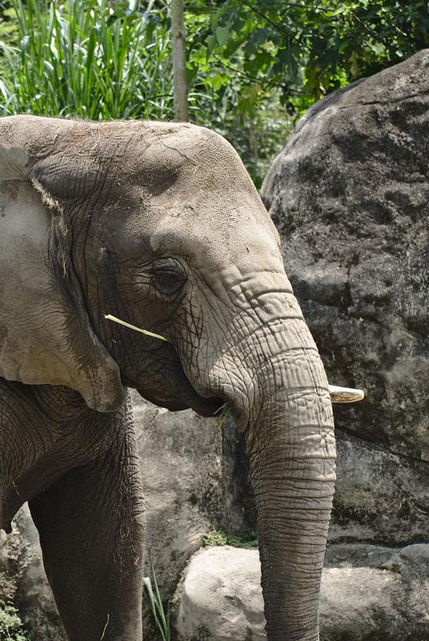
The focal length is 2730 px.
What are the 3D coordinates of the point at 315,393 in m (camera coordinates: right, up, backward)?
(0.33, -0.24, -8.99)

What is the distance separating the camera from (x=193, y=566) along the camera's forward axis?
13.2 metres

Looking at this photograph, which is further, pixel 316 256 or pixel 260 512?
pixel 316 256

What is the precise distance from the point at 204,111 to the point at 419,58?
31.2 feet

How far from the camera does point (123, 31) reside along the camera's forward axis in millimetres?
19827

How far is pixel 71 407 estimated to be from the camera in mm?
10247

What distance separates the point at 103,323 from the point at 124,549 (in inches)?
68.5

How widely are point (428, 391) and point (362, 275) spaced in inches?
27.1

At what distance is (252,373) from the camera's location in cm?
904

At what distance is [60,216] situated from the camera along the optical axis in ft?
32.1

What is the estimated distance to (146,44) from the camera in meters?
21.3

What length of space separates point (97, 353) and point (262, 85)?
952cm

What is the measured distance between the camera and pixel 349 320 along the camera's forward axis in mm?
13632

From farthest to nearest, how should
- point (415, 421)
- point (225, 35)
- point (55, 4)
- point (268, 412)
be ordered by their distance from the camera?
point (55, 4), point (225, 35), point (415, 421), point (268, 412)

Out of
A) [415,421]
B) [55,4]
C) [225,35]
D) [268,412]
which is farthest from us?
[55,4]

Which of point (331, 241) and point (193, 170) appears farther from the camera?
point (331, 241)

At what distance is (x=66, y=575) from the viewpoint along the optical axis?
37.3 feet

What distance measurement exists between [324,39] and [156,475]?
159 inches

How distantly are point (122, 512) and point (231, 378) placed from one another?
2379 millimetres

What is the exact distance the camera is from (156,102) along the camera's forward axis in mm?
19966

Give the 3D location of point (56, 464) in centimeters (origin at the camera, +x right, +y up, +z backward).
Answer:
(-62, -56, -1070)

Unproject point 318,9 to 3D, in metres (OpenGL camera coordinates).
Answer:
(0.66, 1.99, -17.49)

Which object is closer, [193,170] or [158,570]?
[193,170]
